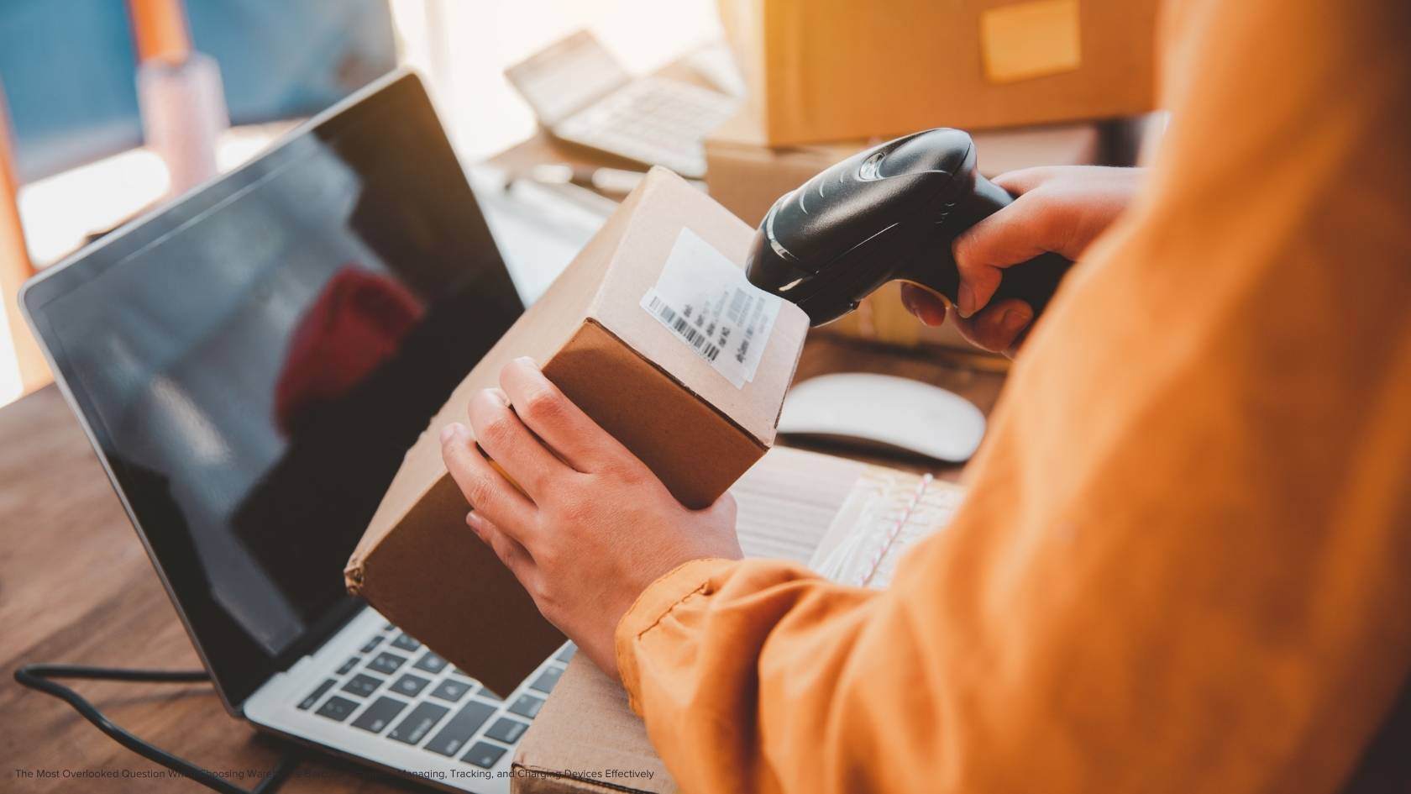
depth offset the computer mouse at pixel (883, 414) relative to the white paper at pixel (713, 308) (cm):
21.7
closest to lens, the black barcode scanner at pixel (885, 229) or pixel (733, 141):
black barcode scanner at pixel (885, 229)
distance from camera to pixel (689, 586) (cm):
49.5
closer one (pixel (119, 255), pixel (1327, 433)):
pixel (1327, 433)
